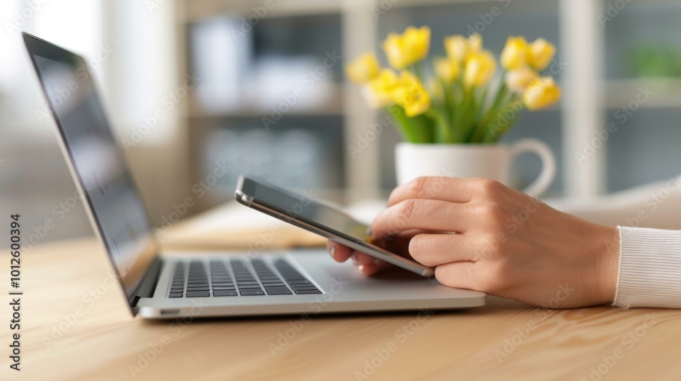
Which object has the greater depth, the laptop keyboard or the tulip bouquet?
Between the laptop keyboard and the tulip bouquet, the object deeper in the scene is the tulip bouquet.
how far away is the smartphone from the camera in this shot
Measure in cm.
The camera sees the smartphone at a depth of 66.2 cm.
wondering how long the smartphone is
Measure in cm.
The estimated length of the smartphone is 14.4 cm.
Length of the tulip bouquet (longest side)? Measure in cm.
At full length, the tulip bouquet measures close to 20.8 cm.
